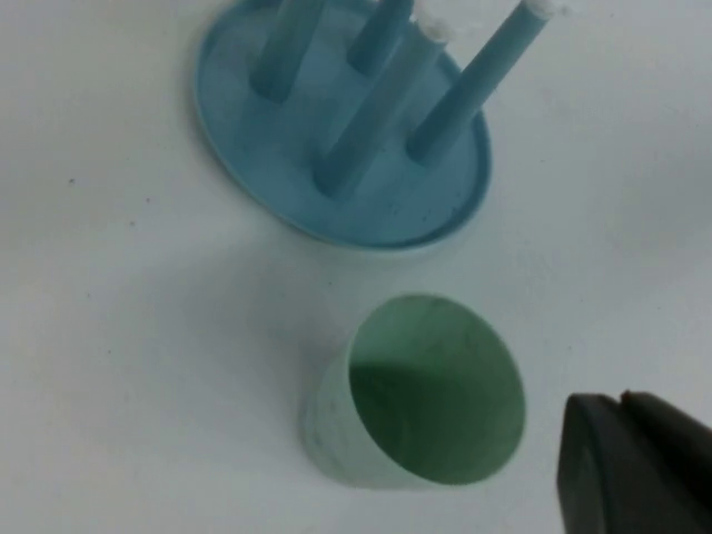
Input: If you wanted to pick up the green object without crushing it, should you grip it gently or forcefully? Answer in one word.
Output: Gently
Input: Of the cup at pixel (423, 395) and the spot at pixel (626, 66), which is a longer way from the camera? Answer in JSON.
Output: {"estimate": "spot at pixel (626, 66)"}
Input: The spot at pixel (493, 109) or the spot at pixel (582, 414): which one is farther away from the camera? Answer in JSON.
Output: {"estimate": "spot at pixel (493, 109)"}
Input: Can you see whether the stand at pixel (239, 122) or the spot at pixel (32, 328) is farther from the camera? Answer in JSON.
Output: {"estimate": "stand at pixel (239, 122)"}
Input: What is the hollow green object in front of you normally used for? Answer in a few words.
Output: Holding drinks
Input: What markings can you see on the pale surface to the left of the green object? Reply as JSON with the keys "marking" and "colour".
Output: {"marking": "small scattered specks", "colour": "dark"}
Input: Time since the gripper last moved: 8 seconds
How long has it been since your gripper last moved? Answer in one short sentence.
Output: It has been 8 seconds since my gripper last moved.
